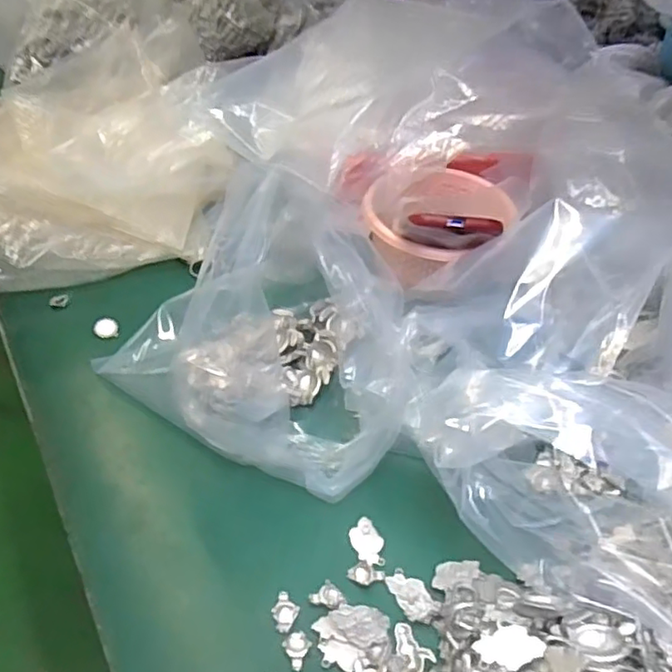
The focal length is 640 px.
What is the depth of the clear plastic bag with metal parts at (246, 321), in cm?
56.0
